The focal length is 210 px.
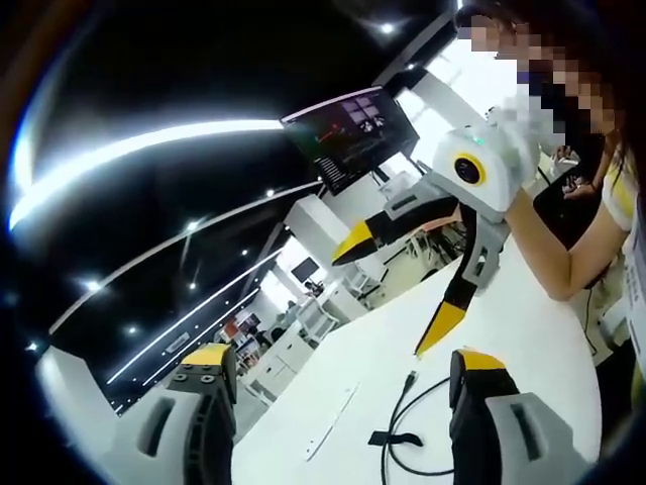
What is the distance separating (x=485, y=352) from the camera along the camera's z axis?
0.292 meters

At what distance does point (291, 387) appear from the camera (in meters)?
0.915

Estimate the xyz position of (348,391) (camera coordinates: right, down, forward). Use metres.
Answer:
(0.028, 0.427, 0.543)

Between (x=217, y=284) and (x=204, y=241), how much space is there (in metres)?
1.776

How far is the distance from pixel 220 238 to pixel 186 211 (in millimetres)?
1343

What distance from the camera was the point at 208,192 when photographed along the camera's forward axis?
261.0 centimetres

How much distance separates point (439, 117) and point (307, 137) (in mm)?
4228

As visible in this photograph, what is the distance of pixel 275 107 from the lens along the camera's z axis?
7.321 feet

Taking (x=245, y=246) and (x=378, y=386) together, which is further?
(x=245, y=246)

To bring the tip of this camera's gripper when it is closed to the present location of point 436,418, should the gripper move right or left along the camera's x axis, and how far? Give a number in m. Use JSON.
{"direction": "right", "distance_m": 0.168}

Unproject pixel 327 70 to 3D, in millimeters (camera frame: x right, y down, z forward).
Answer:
(-168, -2540, 2228)

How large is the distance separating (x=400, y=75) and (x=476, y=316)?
15.907 ft

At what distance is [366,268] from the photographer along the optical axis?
4.243 meters

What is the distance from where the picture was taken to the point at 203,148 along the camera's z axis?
6.546 feet

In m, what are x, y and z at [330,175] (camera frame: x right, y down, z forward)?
(-0.031, -0.263, 0.722)

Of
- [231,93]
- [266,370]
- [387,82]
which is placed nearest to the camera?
[231,93]

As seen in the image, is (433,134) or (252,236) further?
(252,236)

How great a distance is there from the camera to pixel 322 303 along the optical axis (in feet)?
10.140

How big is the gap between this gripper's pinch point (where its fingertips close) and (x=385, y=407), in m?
0.404

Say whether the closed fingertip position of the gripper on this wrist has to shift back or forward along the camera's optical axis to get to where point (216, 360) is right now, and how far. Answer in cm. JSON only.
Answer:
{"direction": "back", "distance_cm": 4.4}

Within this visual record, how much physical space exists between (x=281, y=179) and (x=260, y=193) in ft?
1.590

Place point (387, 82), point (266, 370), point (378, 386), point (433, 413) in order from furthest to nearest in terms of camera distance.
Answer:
point (387, 82) → point (266, 370) → point (378, 386) → point (433, 413)

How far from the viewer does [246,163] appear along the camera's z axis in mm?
2828

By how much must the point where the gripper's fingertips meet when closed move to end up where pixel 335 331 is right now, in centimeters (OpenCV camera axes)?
(-2.0, 44.9, 111.2)

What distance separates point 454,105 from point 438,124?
60.1cm

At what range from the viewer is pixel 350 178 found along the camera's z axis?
0.753 meters

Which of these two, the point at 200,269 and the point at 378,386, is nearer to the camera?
the point at 378,386
